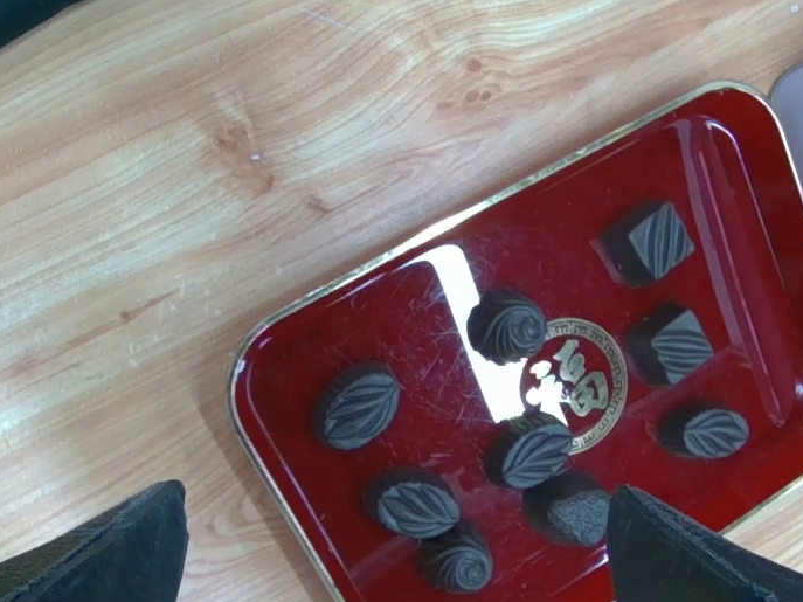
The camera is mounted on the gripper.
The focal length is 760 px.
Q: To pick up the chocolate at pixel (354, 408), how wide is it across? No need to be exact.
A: 3cm
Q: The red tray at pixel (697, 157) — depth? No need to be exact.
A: 30cm
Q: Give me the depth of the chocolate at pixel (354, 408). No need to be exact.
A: 27cm
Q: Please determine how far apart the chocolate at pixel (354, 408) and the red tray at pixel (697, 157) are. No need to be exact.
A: 17cm
